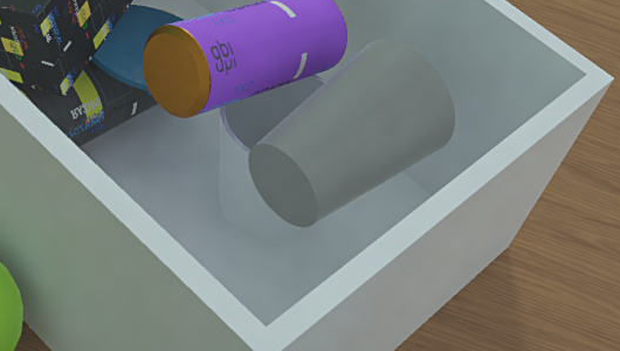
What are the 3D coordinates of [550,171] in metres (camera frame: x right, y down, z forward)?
(0.154, -0.003, 0.638)

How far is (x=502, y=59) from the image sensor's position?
625mm

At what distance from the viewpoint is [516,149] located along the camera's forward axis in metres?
0.532

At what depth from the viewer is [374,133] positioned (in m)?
0.545

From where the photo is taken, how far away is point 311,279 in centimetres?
65.4

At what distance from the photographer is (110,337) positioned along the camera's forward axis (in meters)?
0.512

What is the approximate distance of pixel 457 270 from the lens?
24.47 inches

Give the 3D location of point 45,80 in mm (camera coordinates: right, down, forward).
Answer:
(-160, -58, 596)

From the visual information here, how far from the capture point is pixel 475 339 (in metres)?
0.656

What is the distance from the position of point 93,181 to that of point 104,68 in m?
0.185

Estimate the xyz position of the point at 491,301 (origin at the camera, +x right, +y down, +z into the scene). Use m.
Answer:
(0.125, 0.086, 0.680)

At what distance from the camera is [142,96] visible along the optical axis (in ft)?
2.212

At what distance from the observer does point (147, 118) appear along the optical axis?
2.343 feet

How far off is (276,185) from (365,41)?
18.9 centimetres
